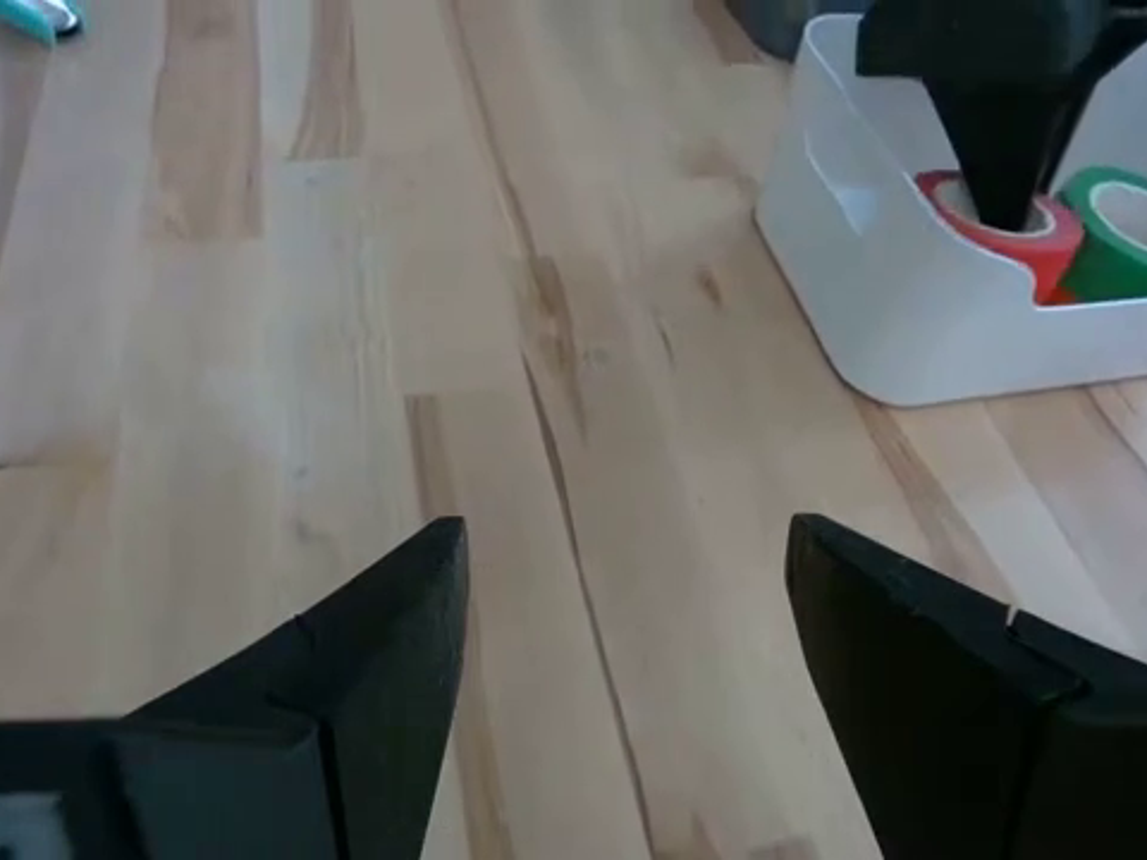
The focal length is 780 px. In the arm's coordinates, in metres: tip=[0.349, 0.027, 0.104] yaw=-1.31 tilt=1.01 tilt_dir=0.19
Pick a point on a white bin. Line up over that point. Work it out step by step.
White bin: pixel (937, 333)
Going straight down, the gripper lands at: (566, 772)
Gap right in the picture ≈ 0.121 m
Gap up in the picture ≈ 0.132 m
Picture right, in the arm's axes = (cos(yaw), sin(yaw)) = (cos(-1.31), sin(-1.31)) = (0.258, -0.966)
Picture up, in the arm's axes = (-sin(yaw), cos(yaw)) = (0.966, 0.258)
Move = gap right · picture right + gap up · picture up = 0.121 · (0.258, -0.966) + 0.132 · (0.966, 0.258) = (0.159, -0.083) m
New position = tip + move = (0.349, 0.027) + (0.159, -0.083) = (0.508, -0.056) m
Distance to move = √(0.159² + (-0.083)²) = 0.179 m
Lined up to begin with (within 0.02 m)? 0.179 ≥ 0.02, so no
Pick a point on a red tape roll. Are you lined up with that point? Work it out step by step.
Red tape roll: pixel (1043, 247)
Going straight down, the gripper lands at: (566, 772)
Gap right in the picture ≈ 0.165 m
Gap up in the picture ≈ 0.167 m
Picture right, in the arm's axes = (cos(yaw), sin(yaw)) = (cos(-1.31), sin(-1.31)) = (0.258, -0.966)
Picture up, in the arm's axes = (-sin(yaw), cos(yaw)) = (0.966, 0.258)
Move = gap right · picture right + gap up · picture up = 0.165 · (0.258, -0.966) + 0.167 · (0.966, 0.258) = (0.204, -0.116) m
New position = tip + move = (0.349, 0.027) + (0.204, -0.116) = (0.553, -0.089) m
Distance to move = √(0.204² + (-0.116)²) = 0.235 m
Lined up (within 0.02 m)? 0.235 ≥ 0.02, so no
